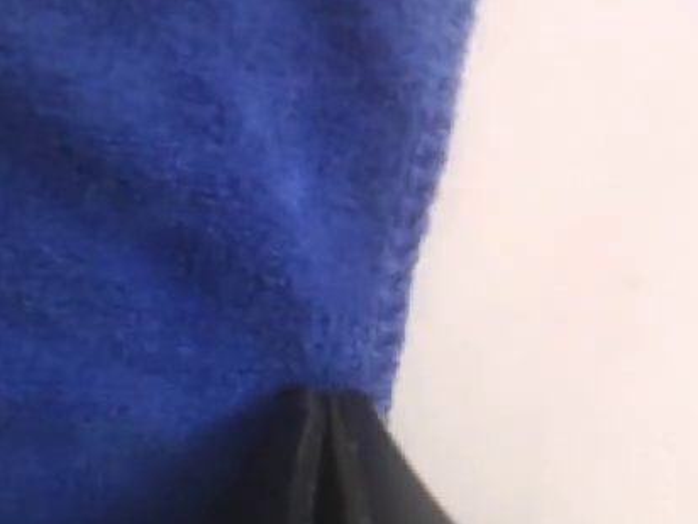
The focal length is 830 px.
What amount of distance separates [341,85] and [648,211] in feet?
0.18

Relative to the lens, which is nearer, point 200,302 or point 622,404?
point 200,302

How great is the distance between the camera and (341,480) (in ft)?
0.30

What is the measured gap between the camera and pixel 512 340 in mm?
135

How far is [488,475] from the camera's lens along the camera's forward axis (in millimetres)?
141

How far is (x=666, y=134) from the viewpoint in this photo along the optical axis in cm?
13.1

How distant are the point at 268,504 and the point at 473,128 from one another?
6.4cm

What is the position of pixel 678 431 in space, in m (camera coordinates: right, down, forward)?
(0.056, 0.029, 0.146)

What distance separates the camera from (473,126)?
0.12 metres

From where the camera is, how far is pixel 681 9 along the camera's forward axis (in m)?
0.13

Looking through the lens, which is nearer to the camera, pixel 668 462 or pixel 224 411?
pixel 224 411

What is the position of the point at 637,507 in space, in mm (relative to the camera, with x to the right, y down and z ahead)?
(50, 42, 148)

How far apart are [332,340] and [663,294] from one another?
5.8cm

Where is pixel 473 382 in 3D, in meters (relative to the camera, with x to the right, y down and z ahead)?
(0.020, 0.019, 0.136)

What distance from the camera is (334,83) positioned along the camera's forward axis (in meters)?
0.11

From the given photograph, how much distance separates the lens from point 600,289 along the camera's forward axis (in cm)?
13.5

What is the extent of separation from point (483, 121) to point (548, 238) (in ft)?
0.07

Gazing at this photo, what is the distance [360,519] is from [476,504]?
63 mm

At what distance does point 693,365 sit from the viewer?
0.470 ft

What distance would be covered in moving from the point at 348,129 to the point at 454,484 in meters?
0.06
